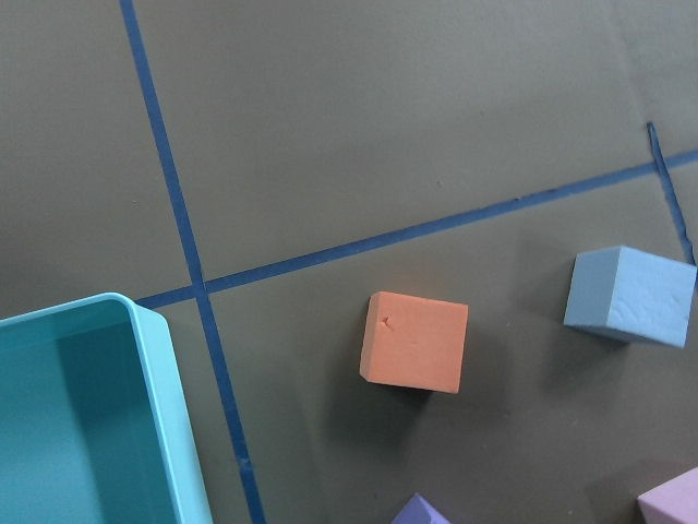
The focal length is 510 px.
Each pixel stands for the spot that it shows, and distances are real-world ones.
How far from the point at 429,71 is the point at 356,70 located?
0.062 meters

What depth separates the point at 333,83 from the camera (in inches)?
16.53

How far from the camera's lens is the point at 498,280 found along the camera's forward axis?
41.7 centimetres

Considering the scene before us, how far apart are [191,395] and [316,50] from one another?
0.294 m

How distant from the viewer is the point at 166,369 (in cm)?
33.9

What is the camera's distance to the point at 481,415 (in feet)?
1.324

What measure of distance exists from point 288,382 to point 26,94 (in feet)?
0.993

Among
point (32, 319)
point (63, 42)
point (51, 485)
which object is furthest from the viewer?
point (63, 42)

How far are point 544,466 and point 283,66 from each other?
387 millimetres

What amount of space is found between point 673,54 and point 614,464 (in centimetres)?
36.4

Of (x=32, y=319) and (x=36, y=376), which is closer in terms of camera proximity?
(x=32, y=319)

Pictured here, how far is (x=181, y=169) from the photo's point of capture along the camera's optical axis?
0.399 m

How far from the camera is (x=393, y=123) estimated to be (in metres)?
0.422

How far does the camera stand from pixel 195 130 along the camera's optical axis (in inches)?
15.90

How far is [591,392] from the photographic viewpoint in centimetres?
41.5

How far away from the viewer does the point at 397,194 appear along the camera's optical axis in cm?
41.6

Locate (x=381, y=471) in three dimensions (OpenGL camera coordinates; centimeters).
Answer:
(2.4, -15.9, -39.1)

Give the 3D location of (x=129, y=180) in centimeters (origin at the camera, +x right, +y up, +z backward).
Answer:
(-17.1, 6.5, -39.4)

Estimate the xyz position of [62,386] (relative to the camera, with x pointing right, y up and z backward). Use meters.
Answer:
(-0.210, -0.090, -0.371)

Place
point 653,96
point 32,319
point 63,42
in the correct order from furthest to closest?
1. point 653,96
2. point 63,42
3. point 32,319

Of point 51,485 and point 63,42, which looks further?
point 63,42

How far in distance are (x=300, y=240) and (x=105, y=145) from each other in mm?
169

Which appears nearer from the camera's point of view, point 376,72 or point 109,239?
point 109,239
